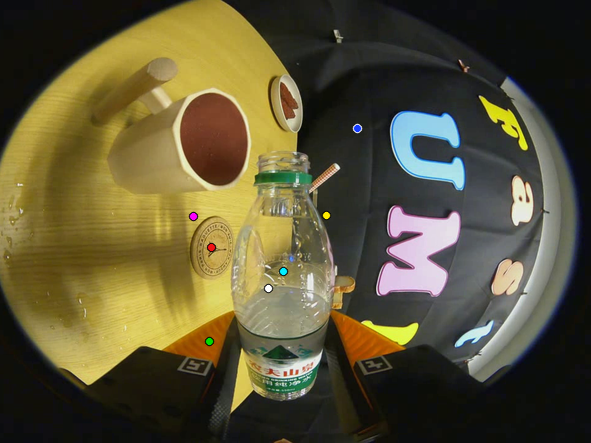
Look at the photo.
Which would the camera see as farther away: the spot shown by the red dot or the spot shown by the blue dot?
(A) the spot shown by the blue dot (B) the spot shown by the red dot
A

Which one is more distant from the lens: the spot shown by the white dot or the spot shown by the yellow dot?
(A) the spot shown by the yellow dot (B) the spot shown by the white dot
A

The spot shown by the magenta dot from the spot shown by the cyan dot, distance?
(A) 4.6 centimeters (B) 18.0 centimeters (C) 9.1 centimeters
B

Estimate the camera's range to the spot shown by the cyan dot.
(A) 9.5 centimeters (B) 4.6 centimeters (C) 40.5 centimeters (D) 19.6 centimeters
A

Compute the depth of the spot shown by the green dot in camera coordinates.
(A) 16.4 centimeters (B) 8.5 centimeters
B

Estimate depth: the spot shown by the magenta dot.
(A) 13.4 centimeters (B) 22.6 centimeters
B

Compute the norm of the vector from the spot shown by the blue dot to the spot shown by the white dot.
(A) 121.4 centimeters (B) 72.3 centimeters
B

